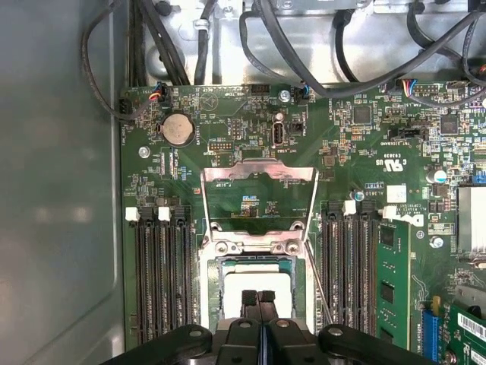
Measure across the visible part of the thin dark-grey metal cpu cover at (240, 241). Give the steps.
Real size ≈ 6.9 cm
Endpoints: (201, 243), (307, 239)
Size in pixels = √((307 - 201)² + (243 - 239)²) = 106 px
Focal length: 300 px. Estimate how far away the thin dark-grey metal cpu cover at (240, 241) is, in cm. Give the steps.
Depth = focal length × real size / size in pixels = 300 × 6.9 / 106 = 19.5 cm
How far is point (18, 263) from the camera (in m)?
0.114
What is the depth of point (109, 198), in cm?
19.2
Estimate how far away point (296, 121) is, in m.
0.200
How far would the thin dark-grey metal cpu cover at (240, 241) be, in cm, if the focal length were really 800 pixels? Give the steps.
Depth = focal length × real size / size in pixels = 800 × 6.9 / 106 = 52.1 cm
